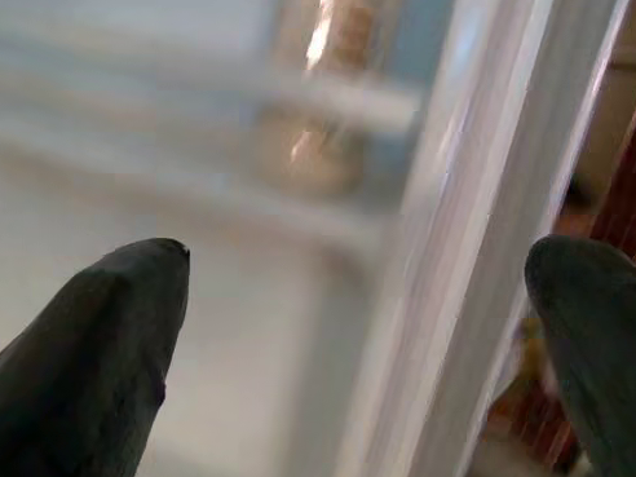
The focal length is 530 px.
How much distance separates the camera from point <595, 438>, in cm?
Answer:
7.7cm.
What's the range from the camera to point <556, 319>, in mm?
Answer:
88mm.
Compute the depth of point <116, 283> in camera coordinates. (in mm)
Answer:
74mm.
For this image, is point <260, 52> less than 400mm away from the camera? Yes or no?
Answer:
Yes.
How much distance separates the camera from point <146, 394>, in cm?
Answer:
7.9cm.
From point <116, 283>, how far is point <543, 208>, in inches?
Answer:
6.8in.
